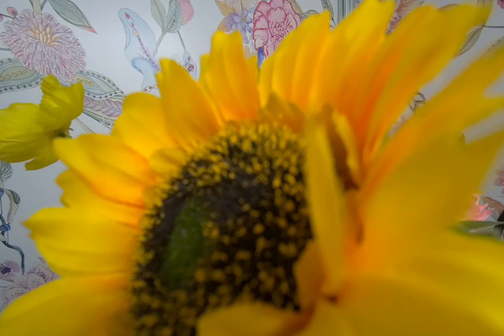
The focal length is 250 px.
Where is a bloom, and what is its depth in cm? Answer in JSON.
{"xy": [45, 45], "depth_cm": 41.3}
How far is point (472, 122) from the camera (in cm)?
6.1
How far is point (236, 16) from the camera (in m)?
0.594
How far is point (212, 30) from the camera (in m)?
0.567
